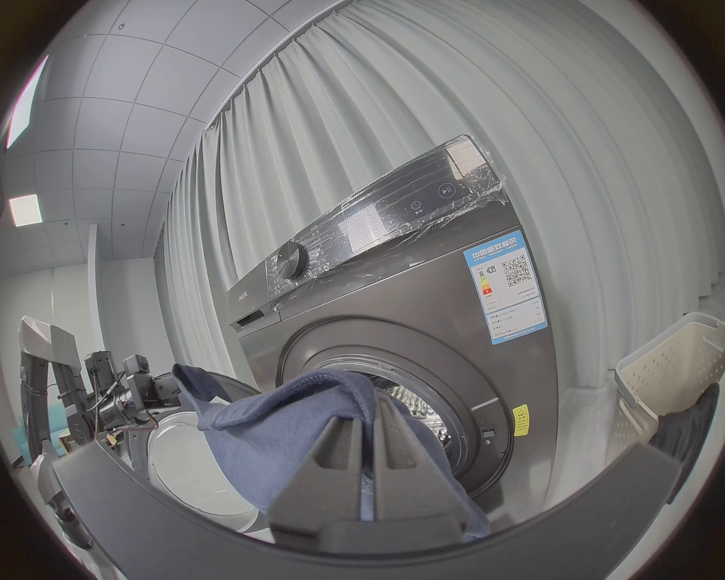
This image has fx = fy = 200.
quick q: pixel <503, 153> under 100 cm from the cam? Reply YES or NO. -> YES.
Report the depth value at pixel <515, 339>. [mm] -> 185
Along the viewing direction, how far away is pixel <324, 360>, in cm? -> 32.7
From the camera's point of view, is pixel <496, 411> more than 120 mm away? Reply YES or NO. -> YES.
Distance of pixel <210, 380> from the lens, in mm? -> 312
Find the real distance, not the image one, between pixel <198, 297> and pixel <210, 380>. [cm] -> 154.9
